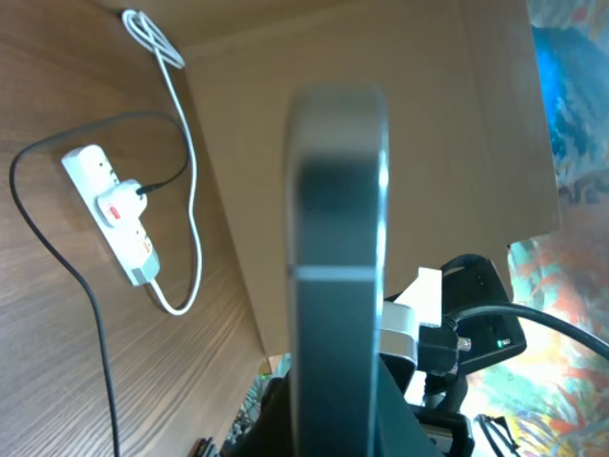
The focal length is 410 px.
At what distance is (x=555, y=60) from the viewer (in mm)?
2101

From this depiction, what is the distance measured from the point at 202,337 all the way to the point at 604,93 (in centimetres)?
243.4

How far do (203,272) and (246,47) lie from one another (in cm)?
49.8

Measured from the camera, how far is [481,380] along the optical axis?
248.3cm

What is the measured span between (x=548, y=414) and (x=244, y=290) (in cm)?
245.1

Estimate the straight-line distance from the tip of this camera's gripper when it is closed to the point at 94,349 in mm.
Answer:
515

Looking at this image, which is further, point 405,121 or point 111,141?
point 405,121

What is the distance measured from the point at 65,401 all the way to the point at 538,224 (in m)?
0.954

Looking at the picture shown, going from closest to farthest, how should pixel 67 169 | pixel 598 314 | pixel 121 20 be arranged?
pixel 67 169, pixel 121 20, pixel 598 314

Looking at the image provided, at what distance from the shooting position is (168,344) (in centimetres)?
67.4

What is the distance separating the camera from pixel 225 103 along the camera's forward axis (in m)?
0.963

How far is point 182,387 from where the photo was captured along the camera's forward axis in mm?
682

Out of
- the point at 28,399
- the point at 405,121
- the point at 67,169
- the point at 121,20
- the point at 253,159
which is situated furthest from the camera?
the point at 253,159

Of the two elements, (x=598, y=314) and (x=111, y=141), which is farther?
(x=598, y=314)

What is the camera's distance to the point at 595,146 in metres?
2.144

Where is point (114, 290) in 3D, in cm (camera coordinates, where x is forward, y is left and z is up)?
(58.2, 25.5, -8.3)

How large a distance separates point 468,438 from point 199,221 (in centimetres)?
76.3

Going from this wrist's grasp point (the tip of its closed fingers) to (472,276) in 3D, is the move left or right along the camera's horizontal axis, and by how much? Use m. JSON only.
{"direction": "right", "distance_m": 0.096}

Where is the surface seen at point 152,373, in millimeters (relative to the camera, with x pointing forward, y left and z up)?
(620, 219, -212)

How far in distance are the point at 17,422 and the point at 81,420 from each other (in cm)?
8.1

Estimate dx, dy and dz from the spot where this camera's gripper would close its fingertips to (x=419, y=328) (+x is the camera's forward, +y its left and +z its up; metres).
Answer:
(0.057, -0.035, -0.004)

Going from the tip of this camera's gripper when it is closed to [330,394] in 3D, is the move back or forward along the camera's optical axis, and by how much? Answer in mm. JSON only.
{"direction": "back", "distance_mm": 37}

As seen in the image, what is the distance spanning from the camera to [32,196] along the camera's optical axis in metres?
0.487

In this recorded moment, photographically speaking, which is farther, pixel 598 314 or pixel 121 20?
pixel 598 314

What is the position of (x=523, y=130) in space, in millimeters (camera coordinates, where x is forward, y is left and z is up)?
(879, -492, 222)

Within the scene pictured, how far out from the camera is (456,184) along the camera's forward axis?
93.1 centimetres

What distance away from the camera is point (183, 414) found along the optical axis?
67.0 cm
